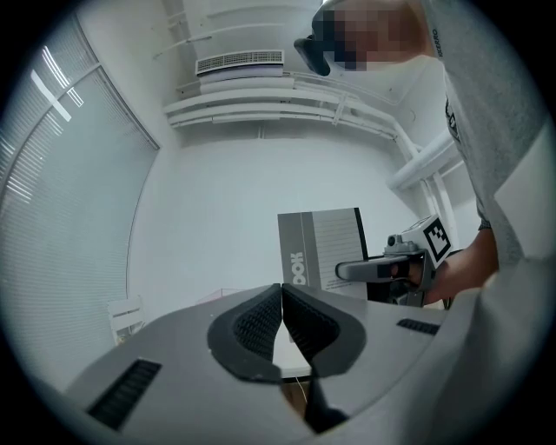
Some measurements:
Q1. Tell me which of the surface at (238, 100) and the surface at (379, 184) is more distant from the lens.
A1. The surface at (379, 184), it's more distant.

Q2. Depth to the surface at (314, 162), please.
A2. Its depth is about 4.6 ft.

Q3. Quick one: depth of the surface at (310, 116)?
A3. 4.3 ft.

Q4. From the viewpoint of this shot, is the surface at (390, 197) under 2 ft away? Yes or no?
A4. No.

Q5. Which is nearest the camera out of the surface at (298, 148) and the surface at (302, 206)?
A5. The surface at (302, 206), I think.

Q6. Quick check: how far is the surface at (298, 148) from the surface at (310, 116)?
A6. Close to 1.4 ft.

